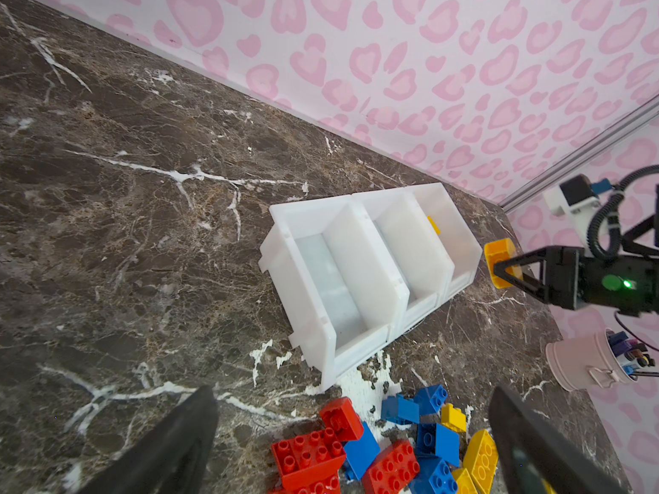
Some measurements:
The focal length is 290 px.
Which way across the photo must the blue lego located at (362, 450) be dragged so that it reaches the yellow brick located at (481, 457)? Answer right or left. Answer in JSON. -> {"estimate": "right"}
Relative to the blue brick located at (399, 410), is the gripper on the right or the left in this photo? Answer in JSON. -> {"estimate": "left"}
Does a forward move of 20 cm take the gripper's fingertips past the yellow brick located at (481, 457)? Answer in JSON. -> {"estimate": true}
